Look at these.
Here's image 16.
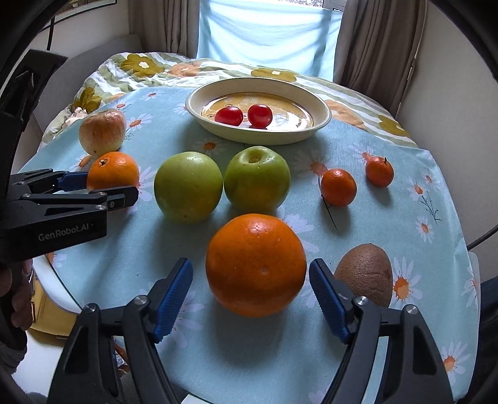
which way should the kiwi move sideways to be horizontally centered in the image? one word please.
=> left
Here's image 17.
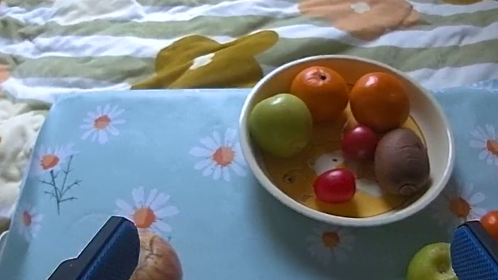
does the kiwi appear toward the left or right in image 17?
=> right
